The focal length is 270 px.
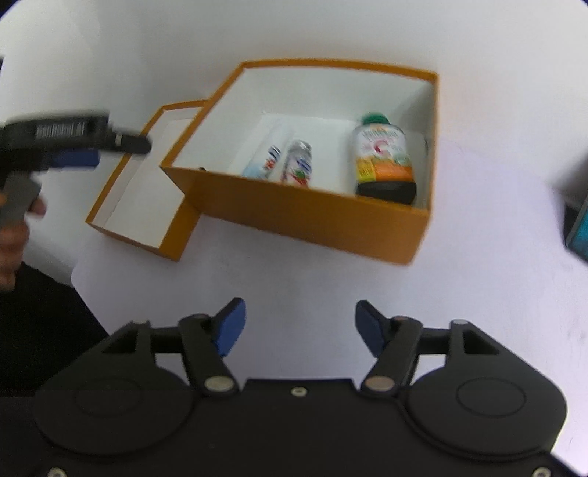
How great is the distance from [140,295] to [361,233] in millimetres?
319

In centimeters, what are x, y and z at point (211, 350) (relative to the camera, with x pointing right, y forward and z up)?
(-2.5, 6.8, -3.1)

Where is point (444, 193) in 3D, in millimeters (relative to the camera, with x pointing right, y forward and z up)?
(187, 321, 58)

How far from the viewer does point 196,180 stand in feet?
0.941

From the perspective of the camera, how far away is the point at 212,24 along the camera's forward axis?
14.14 inches

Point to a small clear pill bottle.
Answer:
(298,161)

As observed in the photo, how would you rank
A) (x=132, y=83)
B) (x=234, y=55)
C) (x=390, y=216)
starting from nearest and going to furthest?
(x=390, y=216), (x=234, y=55), (x=132, y=83)

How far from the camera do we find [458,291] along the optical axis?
0.268 m

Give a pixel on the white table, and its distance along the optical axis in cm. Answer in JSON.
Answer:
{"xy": [478, 256], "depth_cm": 27.9}

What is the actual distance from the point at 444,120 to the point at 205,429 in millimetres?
432

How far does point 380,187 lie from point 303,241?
0.113 m

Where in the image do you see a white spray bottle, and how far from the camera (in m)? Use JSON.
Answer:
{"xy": [266, 157], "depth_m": 0.395}

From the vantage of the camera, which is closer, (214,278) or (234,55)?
(214,278)

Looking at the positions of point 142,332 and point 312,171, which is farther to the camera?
point 312,171

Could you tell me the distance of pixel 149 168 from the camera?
45.8 cm

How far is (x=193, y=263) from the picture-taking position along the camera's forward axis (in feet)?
1.144

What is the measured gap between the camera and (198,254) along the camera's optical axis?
0.353 meters

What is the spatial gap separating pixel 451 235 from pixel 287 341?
0.758ft

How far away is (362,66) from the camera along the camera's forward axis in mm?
310

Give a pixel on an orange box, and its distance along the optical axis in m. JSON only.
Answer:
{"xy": [316, 223], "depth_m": 0.280}

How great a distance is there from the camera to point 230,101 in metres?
0.353
